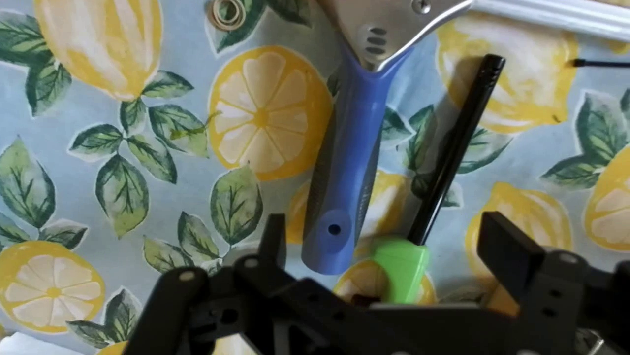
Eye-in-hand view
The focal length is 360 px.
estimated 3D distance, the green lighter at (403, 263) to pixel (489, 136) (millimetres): 93
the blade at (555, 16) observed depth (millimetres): 192
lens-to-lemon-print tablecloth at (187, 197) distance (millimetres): 230
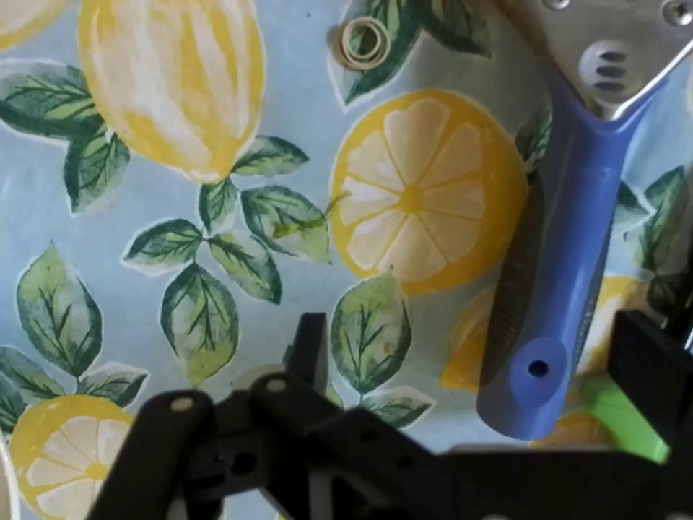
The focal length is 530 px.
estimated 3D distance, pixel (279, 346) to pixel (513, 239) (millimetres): 106
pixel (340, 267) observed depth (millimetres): 213
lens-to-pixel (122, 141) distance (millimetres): 209
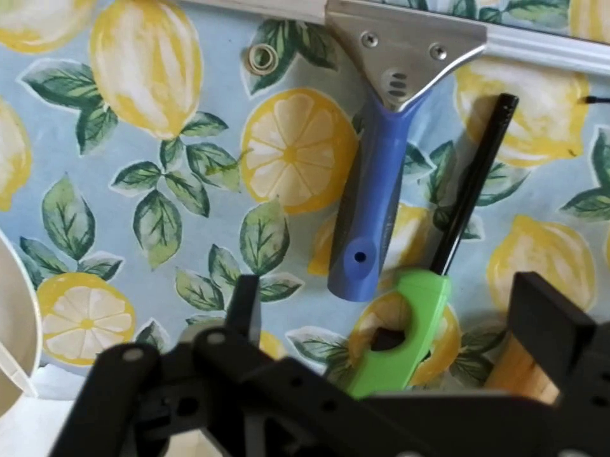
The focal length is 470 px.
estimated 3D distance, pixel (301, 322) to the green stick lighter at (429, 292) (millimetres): 91
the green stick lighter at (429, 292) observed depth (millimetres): 301
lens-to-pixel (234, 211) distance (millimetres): 307
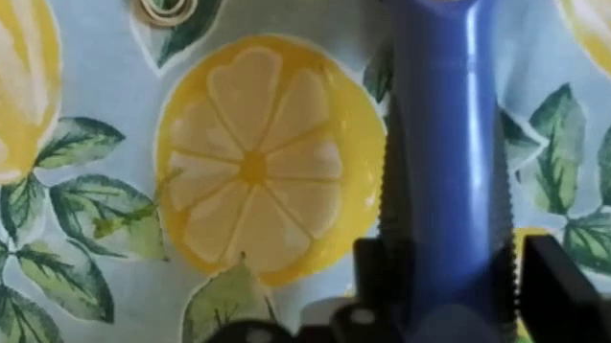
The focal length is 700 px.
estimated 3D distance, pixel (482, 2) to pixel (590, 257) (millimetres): 104
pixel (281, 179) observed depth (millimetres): 222
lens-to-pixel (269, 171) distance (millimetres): 222
